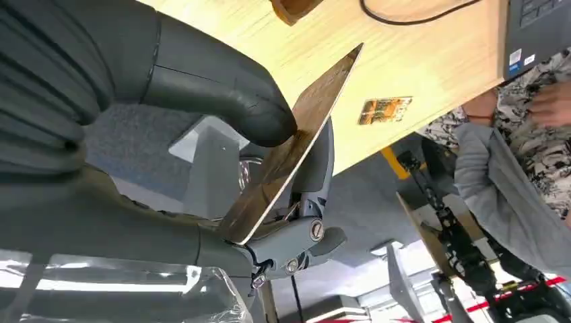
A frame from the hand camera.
Please tell me the depth of the point at [280, 58] as seen from the camera. No need to be exact.
Answer:
around 36cm
How far away from the viewer does the point at [378, 80] sit? No need to be exact.
Answer:
around 43cm
How far back from the lens is the point at [158, 194]? No need to be exact.
Answer:
around 172cm
What's the distance from my viewpoint to the point at [427, 101]? No need to be exact.
Answer:
around 49cm
which one is more distant the point at [442, 19] or the point at [220, 182]
Answer:
the point at [220, 182]
